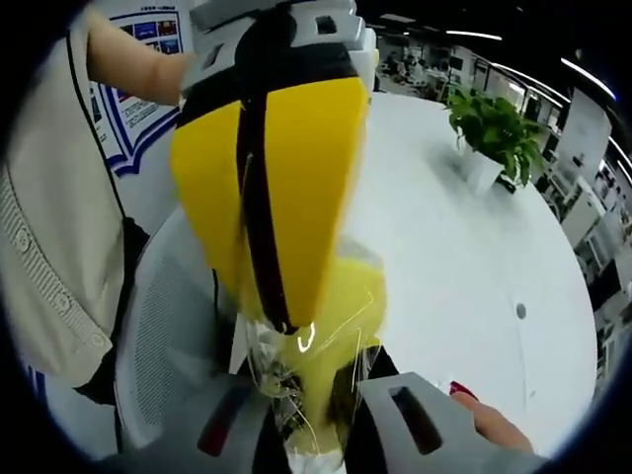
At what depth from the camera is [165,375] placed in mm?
178

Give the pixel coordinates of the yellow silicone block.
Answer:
[331,341]

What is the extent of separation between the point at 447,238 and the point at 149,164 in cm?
192.0

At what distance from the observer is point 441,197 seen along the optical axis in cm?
50.2

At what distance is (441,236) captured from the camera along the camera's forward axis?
41.6 cm

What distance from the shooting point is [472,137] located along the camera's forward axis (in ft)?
1.44

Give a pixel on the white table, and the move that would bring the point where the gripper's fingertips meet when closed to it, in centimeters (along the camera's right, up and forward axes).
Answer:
[464,257], offset (31.5, 0.3, 24.9)

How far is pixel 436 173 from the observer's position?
57.7 cm

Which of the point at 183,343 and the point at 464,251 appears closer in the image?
the point at 183,343

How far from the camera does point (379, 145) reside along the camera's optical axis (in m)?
0.68

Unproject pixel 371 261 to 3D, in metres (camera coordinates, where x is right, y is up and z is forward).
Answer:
(0.101, -0.051, 0.376)

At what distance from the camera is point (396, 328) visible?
0.30m

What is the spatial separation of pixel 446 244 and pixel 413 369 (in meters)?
0.28

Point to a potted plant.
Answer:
(488, 128)

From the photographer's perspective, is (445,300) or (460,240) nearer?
(445,300)

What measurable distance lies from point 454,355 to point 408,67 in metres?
6.09

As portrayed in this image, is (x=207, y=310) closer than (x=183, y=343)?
No

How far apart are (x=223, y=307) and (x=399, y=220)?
41.2 cm

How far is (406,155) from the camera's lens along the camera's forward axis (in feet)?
2.10

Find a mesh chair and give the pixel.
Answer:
(163, 336)

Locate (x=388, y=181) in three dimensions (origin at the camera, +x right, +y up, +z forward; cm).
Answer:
(19.7, 14.7, 54.4)
